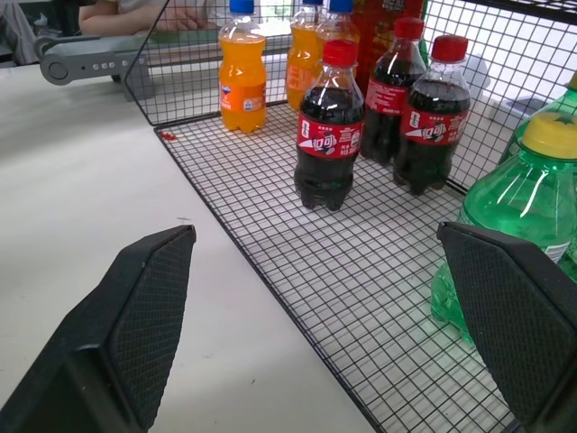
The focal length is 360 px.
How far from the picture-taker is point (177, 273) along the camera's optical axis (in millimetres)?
86

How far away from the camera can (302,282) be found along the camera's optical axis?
0.29 metres

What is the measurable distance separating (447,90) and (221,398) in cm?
33.0

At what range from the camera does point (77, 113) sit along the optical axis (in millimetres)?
527

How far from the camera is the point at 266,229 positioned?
13.56 inches

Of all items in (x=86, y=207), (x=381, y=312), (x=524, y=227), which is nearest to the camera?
(x=524, y=227)

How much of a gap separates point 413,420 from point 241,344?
11.8 cm

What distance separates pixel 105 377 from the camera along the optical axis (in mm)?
58

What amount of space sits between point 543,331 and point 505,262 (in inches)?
0.60

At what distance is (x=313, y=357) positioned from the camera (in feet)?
0.79

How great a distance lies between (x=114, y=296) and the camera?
65 millimetres

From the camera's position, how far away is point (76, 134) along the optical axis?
0.47 meters

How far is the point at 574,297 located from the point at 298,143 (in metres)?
0.31

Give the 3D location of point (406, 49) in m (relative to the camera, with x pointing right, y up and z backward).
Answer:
(0.130, 0.175, -0.372)

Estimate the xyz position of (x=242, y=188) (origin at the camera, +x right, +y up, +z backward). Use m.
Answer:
(-0.044, 0.030, -0.398)

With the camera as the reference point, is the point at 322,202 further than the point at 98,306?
Yes

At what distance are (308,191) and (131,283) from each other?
315mm

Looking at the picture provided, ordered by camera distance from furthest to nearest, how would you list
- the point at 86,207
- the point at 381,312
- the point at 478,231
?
the point at 86,207, the point at 381,312, the point at 478,231

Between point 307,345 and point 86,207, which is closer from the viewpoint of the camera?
point 307,345

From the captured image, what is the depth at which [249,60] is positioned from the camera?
443mm

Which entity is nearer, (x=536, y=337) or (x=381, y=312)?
(x=536, y=337)

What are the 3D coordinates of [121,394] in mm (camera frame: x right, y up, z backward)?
(-28, -31, -61)

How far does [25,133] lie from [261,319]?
429 millimetres
